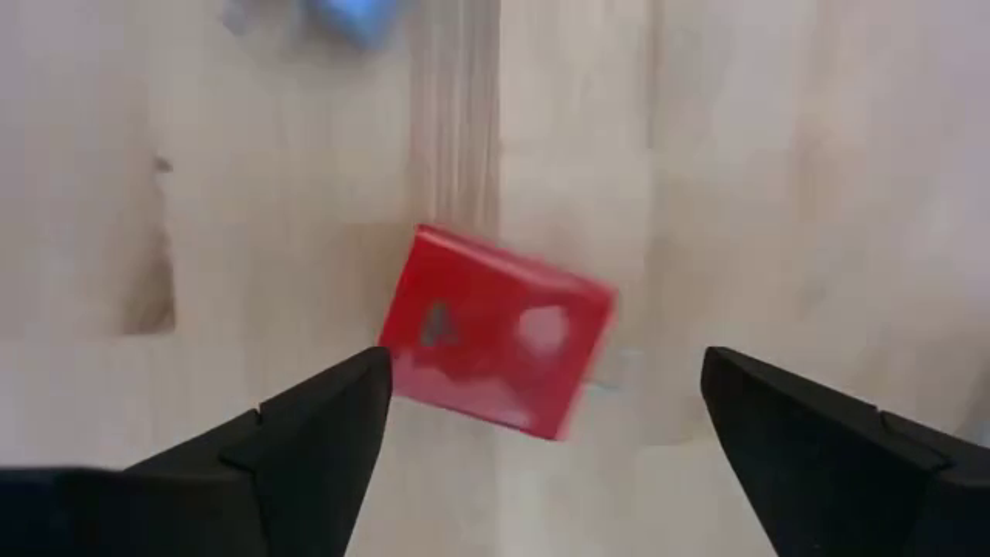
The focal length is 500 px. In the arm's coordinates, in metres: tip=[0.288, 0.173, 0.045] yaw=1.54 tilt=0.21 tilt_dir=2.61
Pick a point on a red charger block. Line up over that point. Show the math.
Red charger block: at (497, 319)
Going straight down, the gripper lands at: (530, 337)
Offset right in the image ≈ -0.008 m
Offset up in the image ≈ 0.005 m
Image right, in the arm's axes = (cos(yaw), sin(yaw)) = (cos(1.54), sin(1.54)) = (0.031, 1.000)
Image up, in the arm's axes = (-sin(yaw), cos(yaw)) = (-1.000, 0.031)
Move = offset right * image right + offset up * image up = -0.008 * (0.031, 1.000) + 0.005 * (-1.000, 0.031) = (-0.005, -0.008) m
Target = tip + move = (0.288, 0.173) + (-0.005, -0.008) = (0.283, 0.165) m
Length of the move = sqrt((-0.005)^2 + (-0.008)^2) = 0.009 m
Lined up before the move (within 0.02 m)? 0.009 < 0.02, so yes
